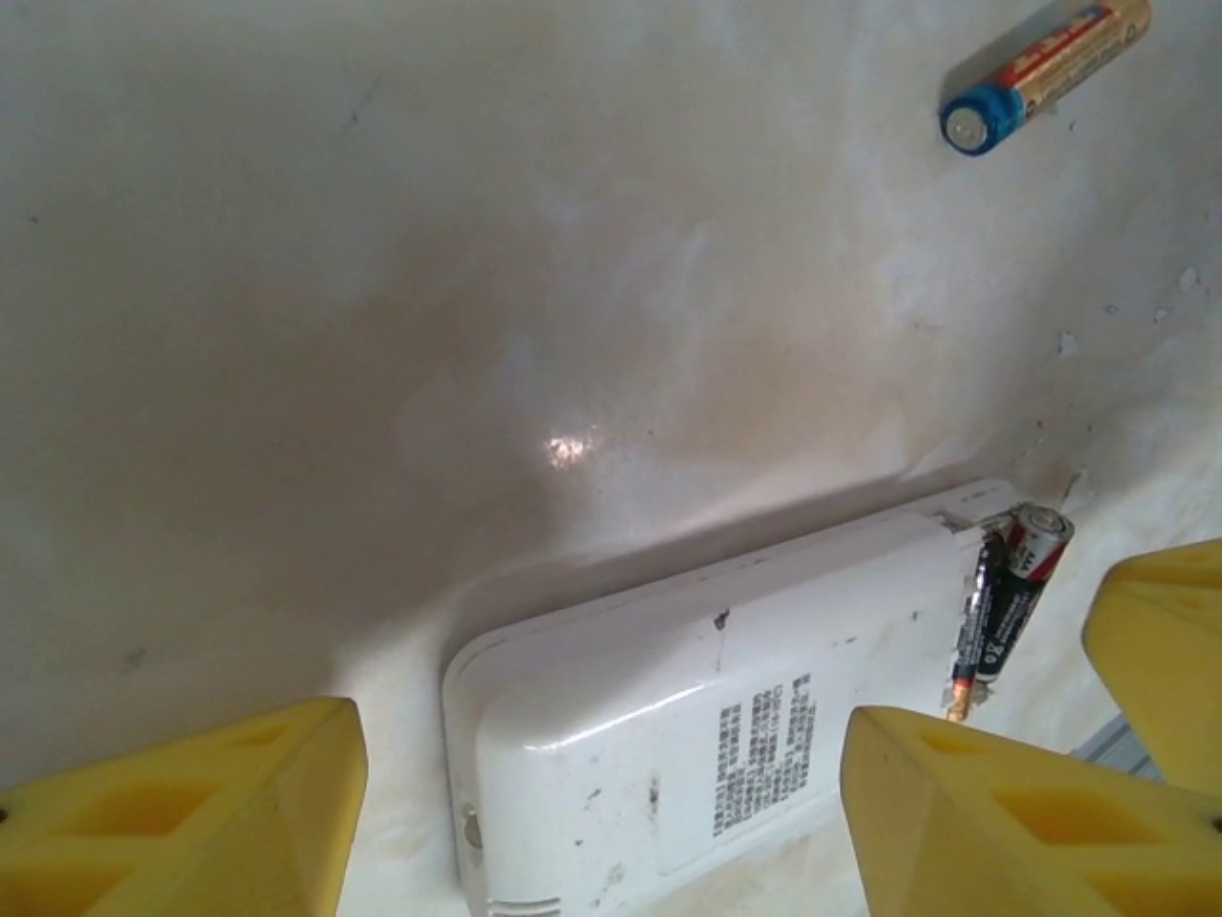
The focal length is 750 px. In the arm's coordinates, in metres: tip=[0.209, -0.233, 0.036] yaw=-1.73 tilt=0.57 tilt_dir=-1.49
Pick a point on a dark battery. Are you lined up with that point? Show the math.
Dark battery: at (1041, 533)
Where the gripper would land: (575, 707)
Offset right in the image ≈ 0.101 m
Offset up in the image ≈ 0.004 m
Image right, in the arm's axes = (cos(yaw), sin(yaw)) = (cos(-1.73), sin(-1.73)) = (-0.159, -0.987)
Image up, in the arm's axes = (-sin(yaw), cos(yaw)) = (0.987, -0.159)
Move = offset right × image right + offset up × image up = 0.101 × (-0.159, -0.987) + 0.004 × (0.987, -0.159) = (-0.012, -0.100) m
New position = tip + move = (0.209, -0.233) + (-0.012, -0.100) = (0.197, -0.333) m
Length of the move = √((-0.012)² + (-0.100)²) = 0.101 m
Lined up (within 0.02 m)? 0.101 ≥ 0.02, so no
